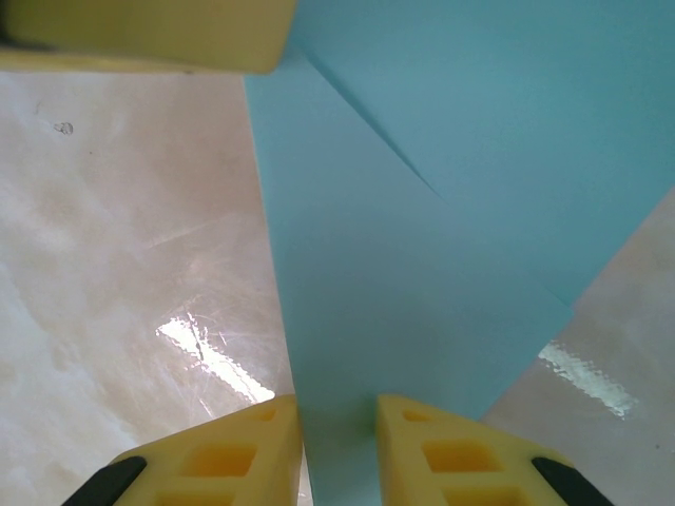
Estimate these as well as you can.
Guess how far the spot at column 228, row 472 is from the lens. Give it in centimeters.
Approx. 7.2 cm
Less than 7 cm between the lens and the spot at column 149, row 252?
No
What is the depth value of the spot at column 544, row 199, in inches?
Approx. 3.8 in
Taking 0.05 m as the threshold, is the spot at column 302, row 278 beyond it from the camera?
Yes
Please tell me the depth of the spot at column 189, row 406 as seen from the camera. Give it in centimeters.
Approx. 11.3 cm
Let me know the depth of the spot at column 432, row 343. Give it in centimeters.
Approx. 10.1 cm
